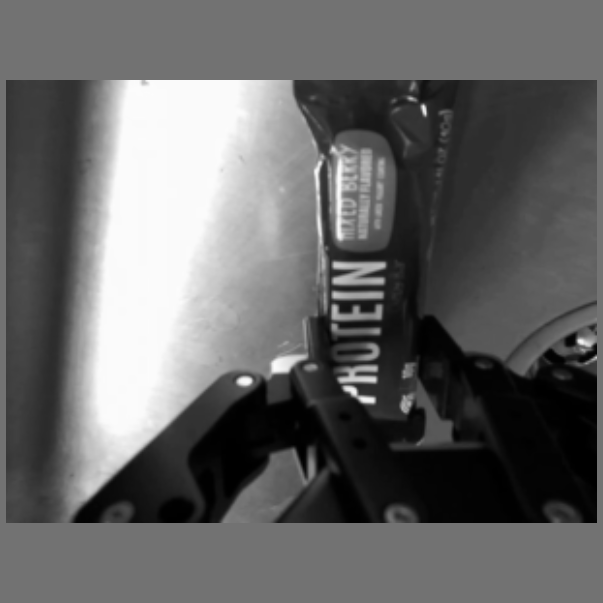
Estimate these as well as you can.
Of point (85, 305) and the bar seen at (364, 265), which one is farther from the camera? Point (85, 305)
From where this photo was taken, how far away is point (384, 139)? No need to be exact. About 0.13 m
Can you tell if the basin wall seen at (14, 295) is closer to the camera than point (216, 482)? No
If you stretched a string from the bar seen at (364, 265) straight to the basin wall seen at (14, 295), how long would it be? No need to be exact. About 0.14 m
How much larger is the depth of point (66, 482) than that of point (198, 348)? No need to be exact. About 0.04 m
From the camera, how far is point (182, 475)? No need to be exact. About 0.09 m
